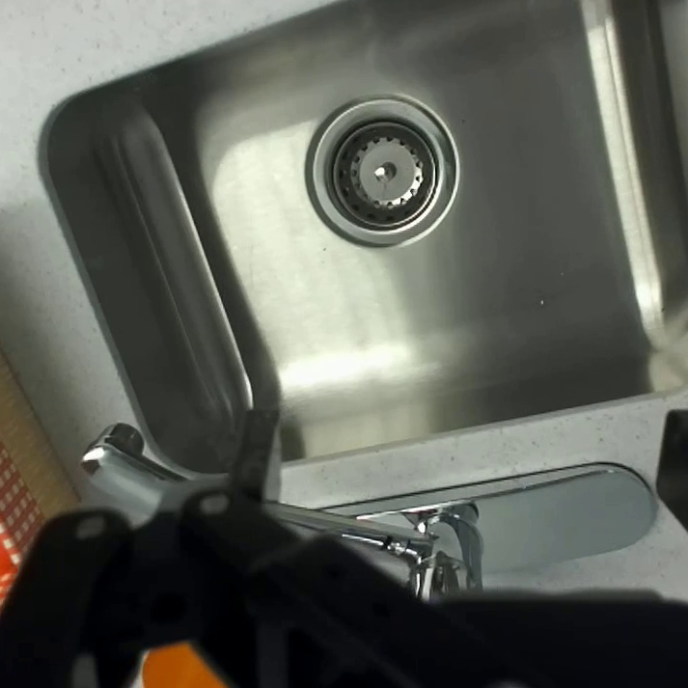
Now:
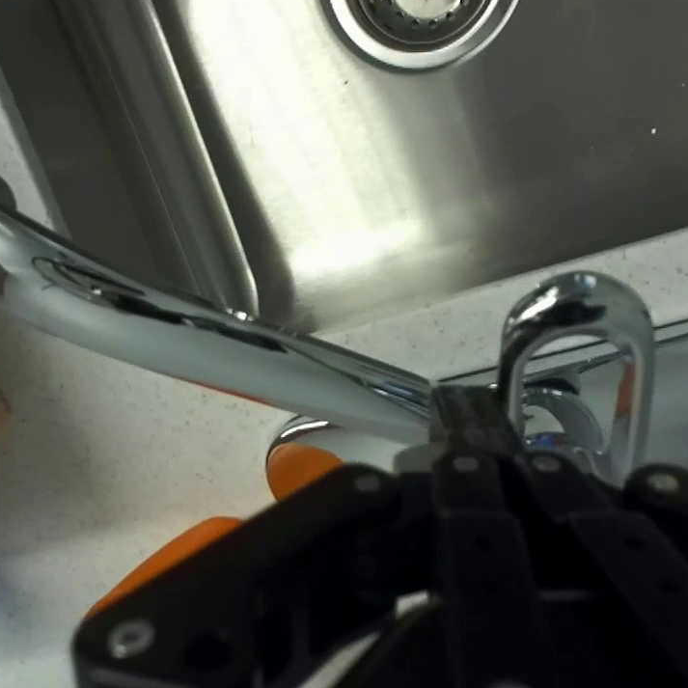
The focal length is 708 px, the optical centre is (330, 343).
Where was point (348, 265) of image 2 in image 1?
[321, 377]
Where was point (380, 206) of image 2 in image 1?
[346, 337]
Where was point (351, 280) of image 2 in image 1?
[323, 388]
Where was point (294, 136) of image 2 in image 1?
[284, 283]
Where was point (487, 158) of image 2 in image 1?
[425, 310]
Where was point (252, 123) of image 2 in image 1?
[252, 271]
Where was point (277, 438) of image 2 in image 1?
hidden
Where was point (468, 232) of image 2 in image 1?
[410, 360]
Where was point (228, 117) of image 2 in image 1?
[234, 266]
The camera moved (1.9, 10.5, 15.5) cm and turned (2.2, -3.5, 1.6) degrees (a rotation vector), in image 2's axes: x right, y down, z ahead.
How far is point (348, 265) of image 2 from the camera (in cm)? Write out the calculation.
Same point in image 1: (321, 377)
Lens distortion: small
Without the rotation = (321, 377) rotated by (-2.2, 3.5, -1.6) degrees = (366, 404)
Disparity in y = 404 - 265 = 139 px
Pixels from centre = 404 - 343 = 61 px
Depth = (focal length * move down - pixels from centre * move ahead) / disparity = (708 * 10.5 - 61 * 15.5) / 139 = (7434 - 945.5) / 139 = 6488.5 / 139 = 46.7 cm
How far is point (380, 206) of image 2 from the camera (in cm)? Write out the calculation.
Same point in image 1: (346, 337)
Lens distortion: small
Without the rotation = (346, 337) rotated by (-2.2, 3.5, -1.6) degrees = (390, 363)
Disparity in y = 363 - 206 = 157 px
Pixels from centre = 363 - 343 = 20 px
Depth = (focal length * move down - pixels from centre * move ahead) / disparity = (708 * 10.5 - 20 * 15.5) / 157 = (7434 - 310) / 157 = 7124 / 157 = 45.4 cm
